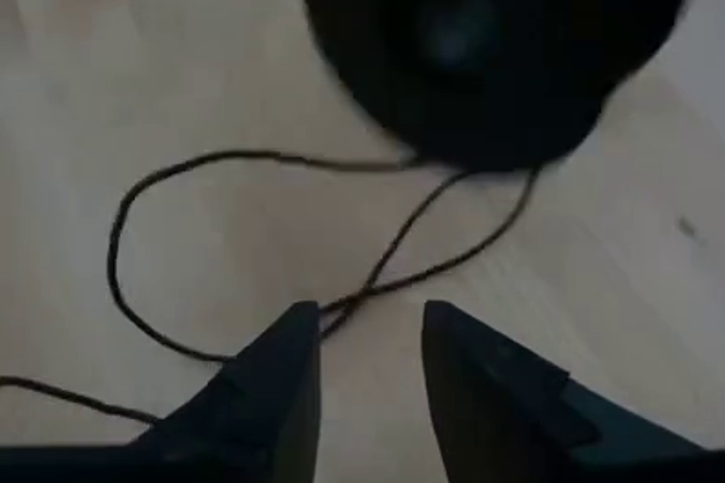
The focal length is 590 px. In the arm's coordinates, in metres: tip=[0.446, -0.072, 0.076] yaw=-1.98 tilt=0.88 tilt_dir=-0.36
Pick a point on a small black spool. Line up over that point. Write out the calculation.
Small black spool: at (494, 0)
Spot straight below the gripper: (364, 411)
Error right in the image: about 0.022 m
Error up in the image: about 0.044 m
Image right, in the arm's axes = (cos(yaw), sin(yaw)) = (cos(-1.98), sin(-1.98)) = (-0.398, -0.917)
Image up, in the arm's axes = (-sin(yaw), cos(yaw)) = (0.917, -0.398)
Move = error right * image right + error up * image up = 0.022 * (-0.398, -0.917) + 0.044 * (0.917, -0.398) = (0.032, -0.038) m
New position = tip + move = (0.446, -0.072) + (0.032, -0.038) = (0.478, -0.110) m
Length of the move = sqrt(0.032^2 + (-0.038)^2) = 0.050 m
Lined up already (within 0.02 m)? 0.050 >= 0.02, so no
